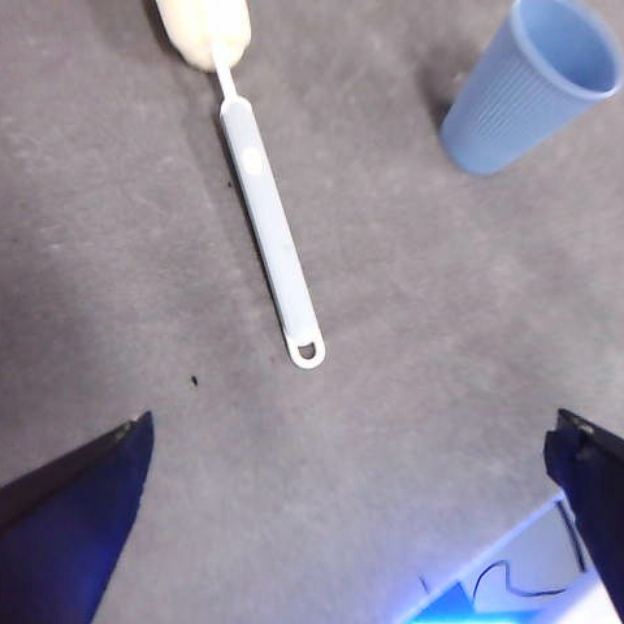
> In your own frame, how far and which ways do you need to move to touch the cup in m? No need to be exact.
Right by 0.13 meters; up by 0.10 meters; forward by 0.32 meters
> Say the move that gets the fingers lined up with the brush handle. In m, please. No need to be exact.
Left by 0.05 meters; up by 0.00 meters
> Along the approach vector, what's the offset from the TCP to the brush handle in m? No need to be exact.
0.22 meters
